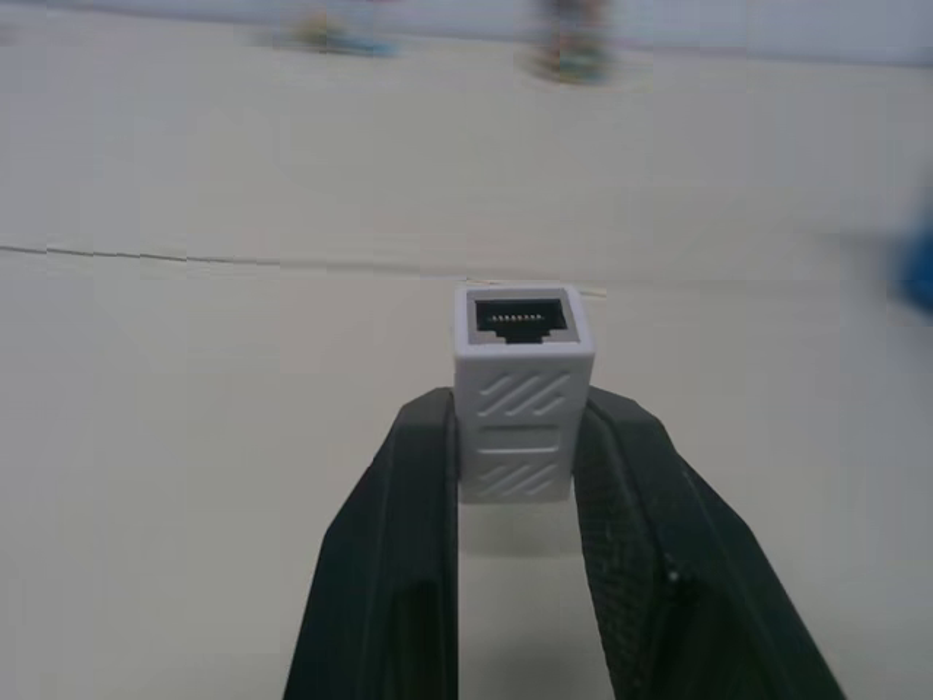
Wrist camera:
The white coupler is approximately 0.019 m in width.
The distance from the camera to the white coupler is 0.082 m.
